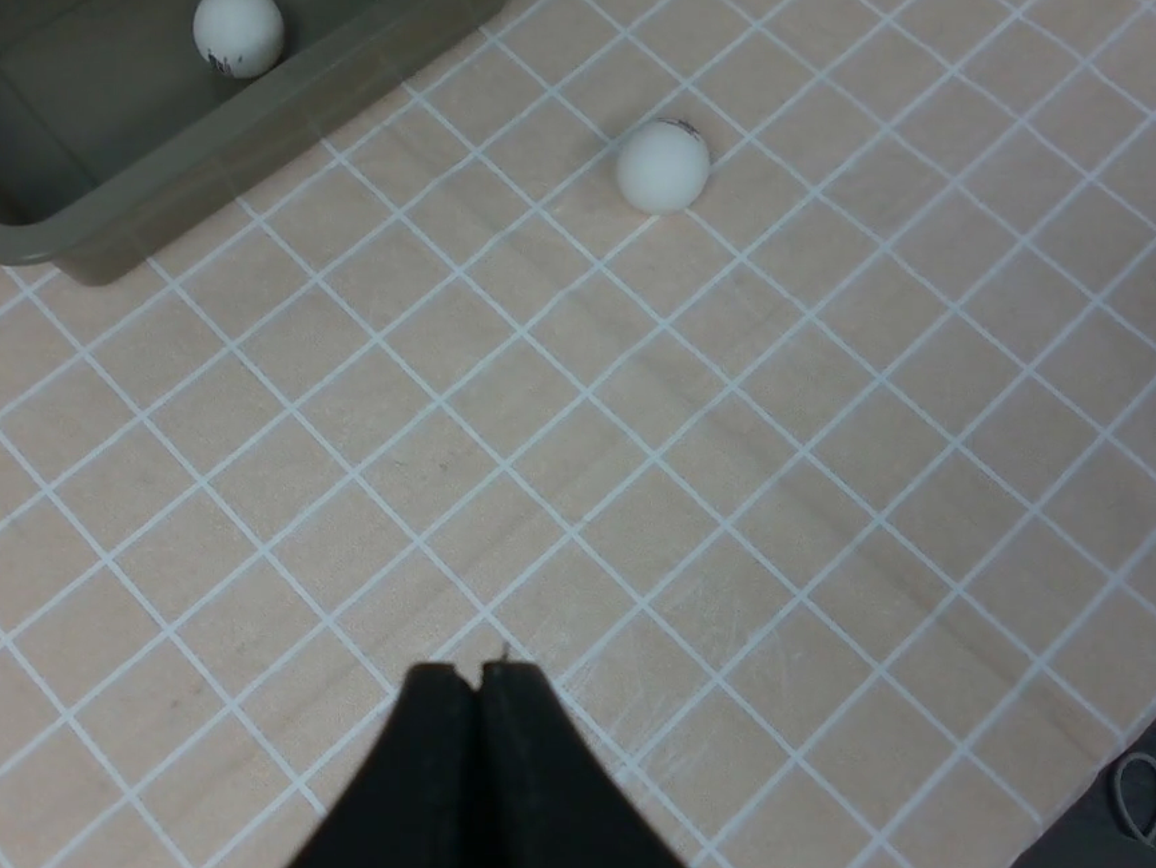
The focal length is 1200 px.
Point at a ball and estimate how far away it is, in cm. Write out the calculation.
Pixel: (237, 18)
Edge pixels: (194, 30), (282, 30)
Apparent span = 282 - 194 = 88 px
Physical span ≈ 3.8 cm
Depth = focal length * physical span / apparent span = 1200 * 3.8 / 88 = 51.8 cm
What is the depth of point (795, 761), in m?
0.451
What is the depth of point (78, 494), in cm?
48.8
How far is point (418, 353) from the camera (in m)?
0.510
